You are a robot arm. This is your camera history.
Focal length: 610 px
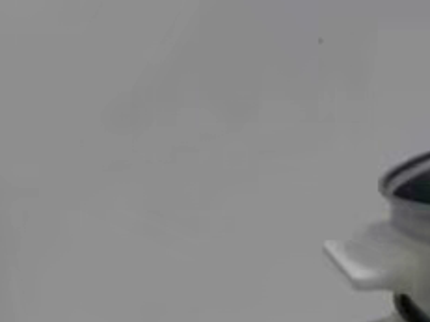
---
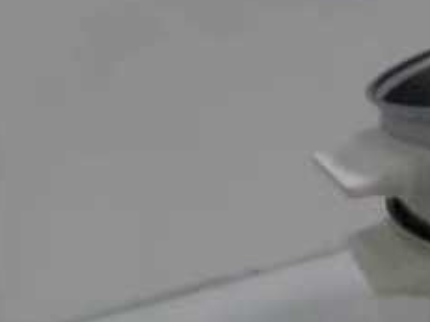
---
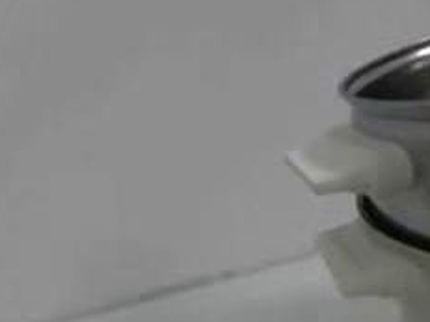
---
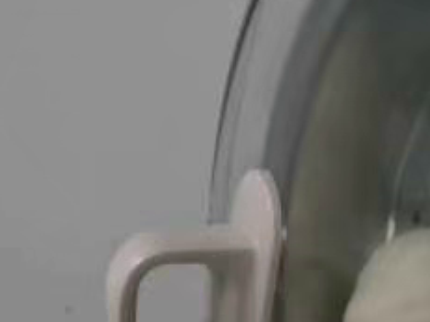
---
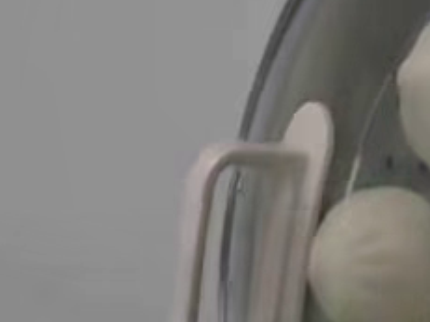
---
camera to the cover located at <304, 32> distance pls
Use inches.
13.1 inches

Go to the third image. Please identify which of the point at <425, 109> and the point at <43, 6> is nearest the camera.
the point at <425, 109>

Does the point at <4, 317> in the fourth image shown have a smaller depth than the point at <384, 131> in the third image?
nope

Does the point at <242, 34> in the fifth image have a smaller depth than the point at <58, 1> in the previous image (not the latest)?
nope

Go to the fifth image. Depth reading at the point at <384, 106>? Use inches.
14.5 inches

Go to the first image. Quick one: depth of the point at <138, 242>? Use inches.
26.7 inches

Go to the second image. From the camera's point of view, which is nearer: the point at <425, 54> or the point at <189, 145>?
the point at <425, 54>

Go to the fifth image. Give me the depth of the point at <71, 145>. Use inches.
21.5 inches

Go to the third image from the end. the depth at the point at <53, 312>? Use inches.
27.1 inches

